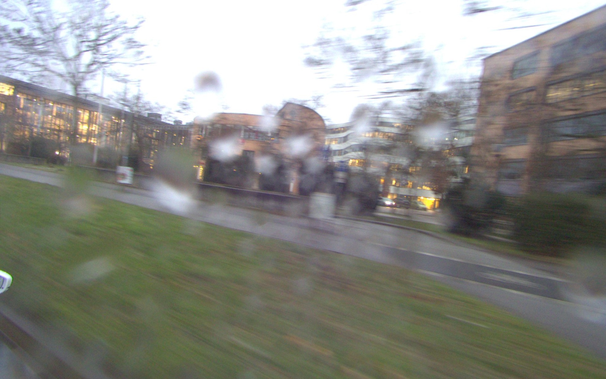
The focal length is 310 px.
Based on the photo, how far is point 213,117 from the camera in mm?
25705

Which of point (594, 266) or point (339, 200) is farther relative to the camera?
point (339, 200)

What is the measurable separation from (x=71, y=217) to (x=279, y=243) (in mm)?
5187

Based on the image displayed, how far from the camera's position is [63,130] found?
3606 centimetres

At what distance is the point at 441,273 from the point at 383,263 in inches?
47.7

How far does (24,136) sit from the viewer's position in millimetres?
39854

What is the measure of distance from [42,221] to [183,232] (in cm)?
286

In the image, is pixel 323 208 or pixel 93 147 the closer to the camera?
pixel 323 208

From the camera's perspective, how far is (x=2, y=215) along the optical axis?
21.9 feet

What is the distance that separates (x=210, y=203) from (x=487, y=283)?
1231 cm

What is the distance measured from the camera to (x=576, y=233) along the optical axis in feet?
31.5

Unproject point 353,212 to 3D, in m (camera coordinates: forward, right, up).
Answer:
(17.61, 2.77, -0.76)

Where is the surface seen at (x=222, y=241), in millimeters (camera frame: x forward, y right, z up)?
(6924, -1818, -934)

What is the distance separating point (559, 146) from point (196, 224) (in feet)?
44.5

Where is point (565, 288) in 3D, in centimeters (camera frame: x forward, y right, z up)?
(655, 549, -183)

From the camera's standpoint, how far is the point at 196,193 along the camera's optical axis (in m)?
17.1

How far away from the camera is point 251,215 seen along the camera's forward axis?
12587 mm

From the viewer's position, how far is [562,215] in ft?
31.7

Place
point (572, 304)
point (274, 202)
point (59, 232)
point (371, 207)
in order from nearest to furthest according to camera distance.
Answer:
1. point (572, 304)
2. point (59, 232)
3. point (274, 202)
4. point (371, 207)

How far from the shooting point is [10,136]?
39.8 m

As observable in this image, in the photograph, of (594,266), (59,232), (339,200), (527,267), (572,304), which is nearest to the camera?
(572,304)

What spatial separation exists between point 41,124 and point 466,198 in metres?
42.7

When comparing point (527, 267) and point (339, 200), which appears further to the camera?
point (339, 200)
